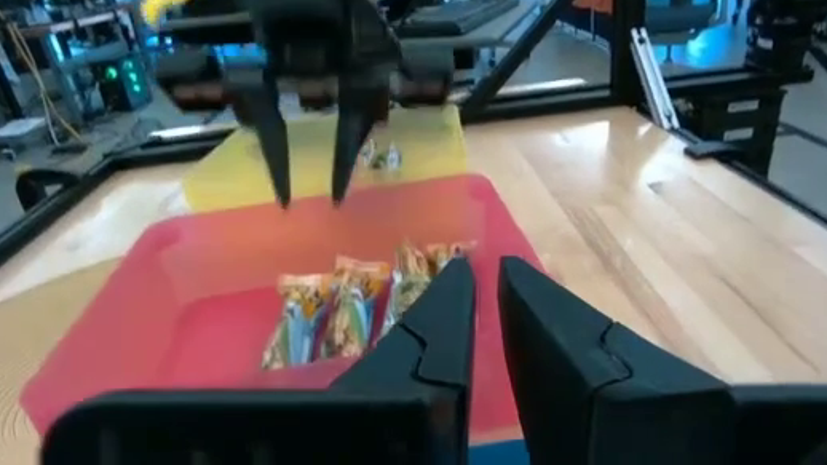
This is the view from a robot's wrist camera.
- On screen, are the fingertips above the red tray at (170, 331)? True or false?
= true
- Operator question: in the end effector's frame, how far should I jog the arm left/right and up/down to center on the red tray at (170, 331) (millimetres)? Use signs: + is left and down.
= 196, 167
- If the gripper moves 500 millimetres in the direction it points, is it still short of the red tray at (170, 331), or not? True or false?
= false
